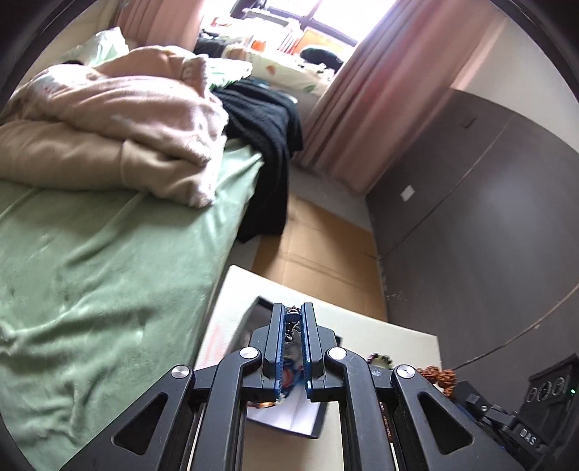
**What's the as-the-crow-flies distance from the crumpled pink blanket seen at (127, 120) to pixel (152, 112)? (in cm) Roughly is fine. Digits only.**
4

**depth from camera for the crumpled pink blanket seen at (127, 120)
(in cm) Roughly is fine. Digits only.**
23

**What's the range from the camera to pixel (427, 318)? (in cm) Roughly is fine. Digits only.**
77

**I'd like to know the distance between pixel (284, 421) and pixel (308, 188). (in cm) Roughly is fine. Digits only.**
135

